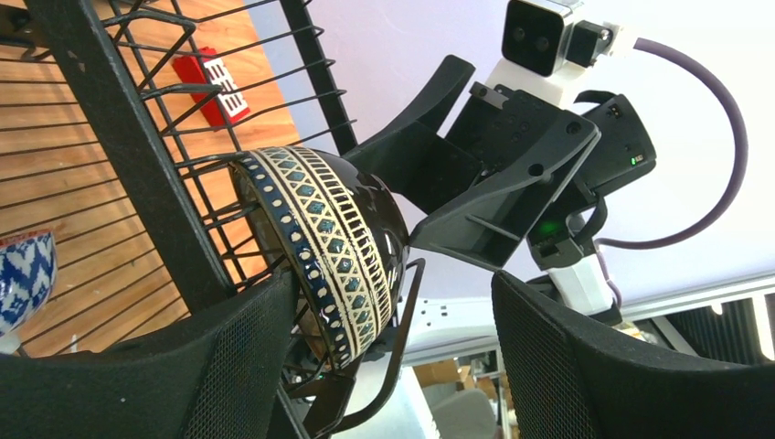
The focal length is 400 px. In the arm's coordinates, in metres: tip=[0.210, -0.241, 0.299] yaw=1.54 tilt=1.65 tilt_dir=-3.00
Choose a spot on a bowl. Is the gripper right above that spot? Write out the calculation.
Bowl: pixel (338, 247)
Where the gripper would land: left of the picture
Offset right in the picture: about -0.017 m (measured in the arm's xy plane; from this camera angle, the point appears right of the landing spot)
Offset up in the picture: about 0.002 m
Picture right, in the arm's axes = (cos(yaw), sin(yaw)) = (cos(1.54), sin(1.54)) = (0.031, 1.000)
Picture up, in the arm's axes = (-sin(yaw), cos(yaw)) = (-1.000, 0.031)
Move = offset right * picture right + offset up * picture up = -0.017 * (0.031, 1.000) + 0.002 * (-1.000, 0.031) = (-0.003, -0.017) m
Target = tip + move = (0.210, -0.241) + (-0.003, -0.017) = (0.207, -0.258) m
Distance to move = sqrt((-0.003)^2 + (-0.017)^2) = 0.017 m
Lined up (within 0.02 m)? 0.017 < 0.02, so yes
